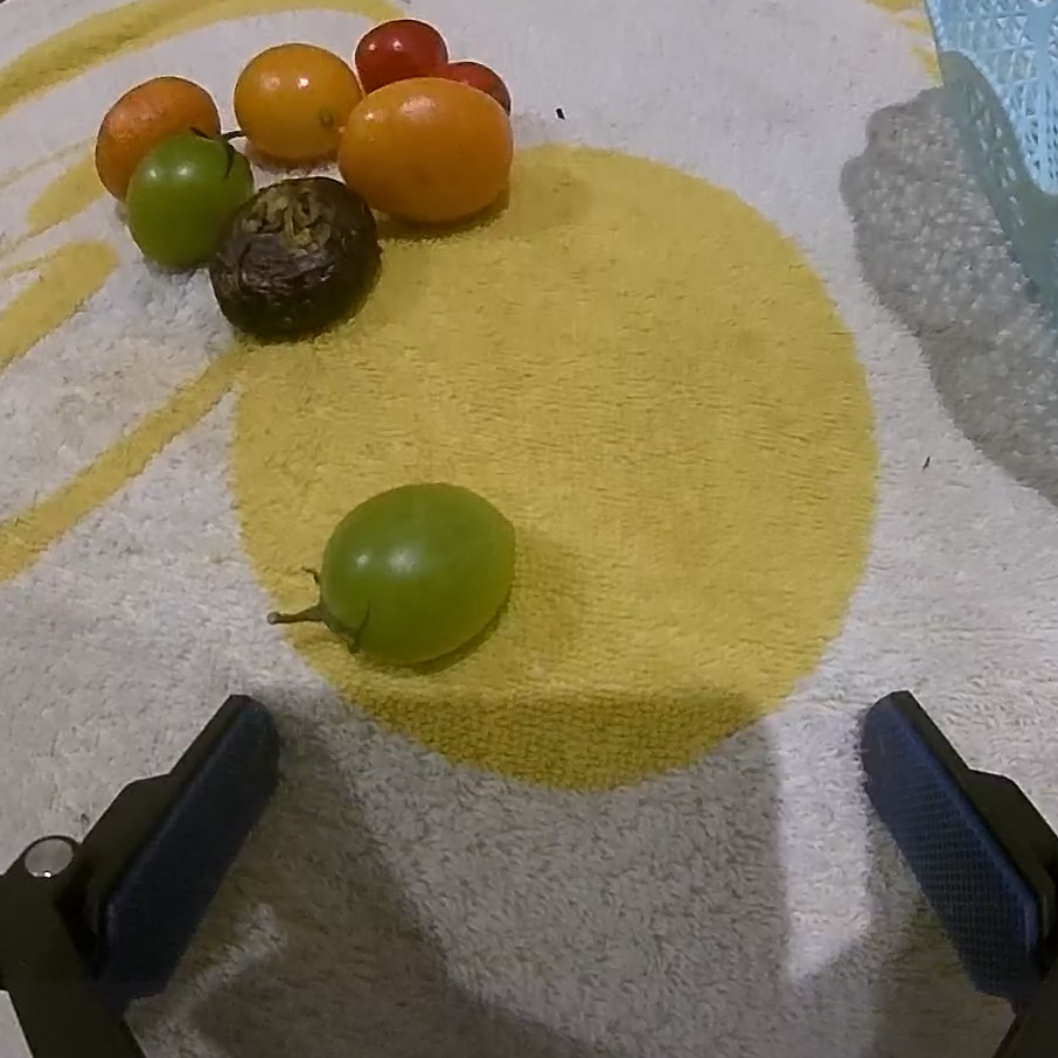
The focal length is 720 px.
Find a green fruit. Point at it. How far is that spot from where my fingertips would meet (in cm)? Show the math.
Where the fingertips would meet: pixel (569, 701), depth ≈ 12.9 cm
Green fruit: pixel (418, 563), depth ≈ 9.9 cm
Ahead = object depth − fingertip depth = 9.9 − 12.9 = -3.0 cm
Right of the fingertips ≈ -2.1 cm
Down from the fingertips ≈ -2.8 cm
Straight-line distance = √(ahead² + right² + down²) = √((-3.0)² + (-2.1)² + (-2.8)²) = 4.6 cm
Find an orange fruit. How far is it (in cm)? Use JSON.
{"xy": [425, 152], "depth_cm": 14.5}
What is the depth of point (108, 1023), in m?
0.041
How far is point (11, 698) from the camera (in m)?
0.107
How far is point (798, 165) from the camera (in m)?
0.173
